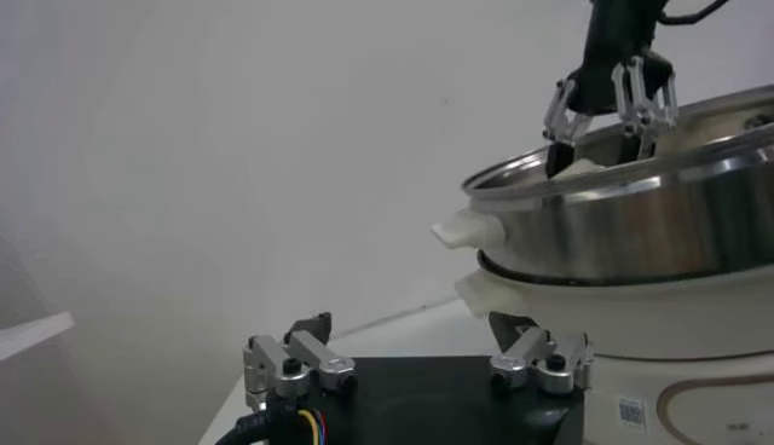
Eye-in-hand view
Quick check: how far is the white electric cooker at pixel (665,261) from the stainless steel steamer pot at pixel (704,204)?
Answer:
roughly 1.5 inches
